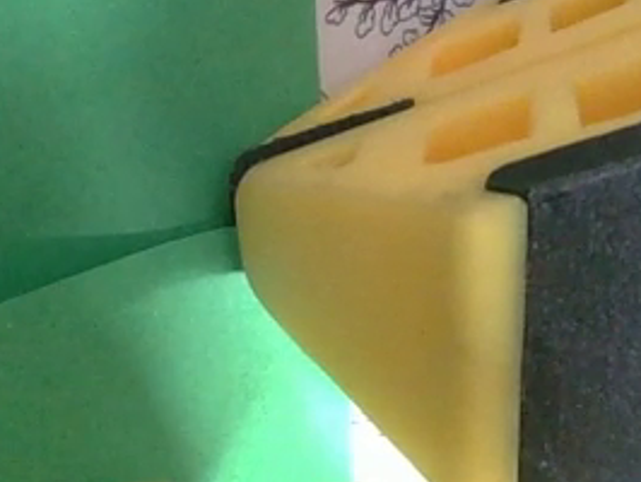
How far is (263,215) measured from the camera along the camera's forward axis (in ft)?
0.316

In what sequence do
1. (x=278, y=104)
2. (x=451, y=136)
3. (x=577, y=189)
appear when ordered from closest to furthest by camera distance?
(x=577, y=189)
(x=451, y=136)
(x=278, y=104)

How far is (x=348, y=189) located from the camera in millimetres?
83

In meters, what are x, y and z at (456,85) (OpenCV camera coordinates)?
(0.013, -0.015, 0.094)

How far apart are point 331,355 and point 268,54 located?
3.7cm

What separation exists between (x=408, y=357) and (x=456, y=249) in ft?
0.048

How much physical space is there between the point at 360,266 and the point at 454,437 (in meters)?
0.017

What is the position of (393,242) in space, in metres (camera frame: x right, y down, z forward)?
(0.006, 0.000, 0.079)

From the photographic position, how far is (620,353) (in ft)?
0.243

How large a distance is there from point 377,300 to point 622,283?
0.022 m

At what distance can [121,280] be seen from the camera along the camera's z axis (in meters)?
0.101

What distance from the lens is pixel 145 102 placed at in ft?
0.327

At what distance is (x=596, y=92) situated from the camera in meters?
0.082

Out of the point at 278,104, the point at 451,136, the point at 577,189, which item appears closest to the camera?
the point at 577,189

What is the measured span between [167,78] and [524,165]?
44 millimetres

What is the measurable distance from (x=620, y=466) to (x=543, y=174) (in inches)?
1.03

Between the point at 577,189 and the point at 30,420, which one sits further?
the point at 30,420

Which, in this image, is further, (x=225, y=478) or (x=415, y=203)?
(x=225, y=478)

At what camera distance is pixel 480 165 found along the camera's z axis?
7.6 cm

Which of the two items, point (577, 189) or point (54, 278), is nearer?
point (577, 189)

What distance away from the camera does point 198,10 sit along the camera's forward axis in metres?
0.102

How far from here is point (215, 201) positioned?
108mm

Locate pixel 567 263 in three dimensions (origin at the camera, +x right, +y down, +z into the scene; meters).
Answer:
(0.018, 0.002, 0.071)
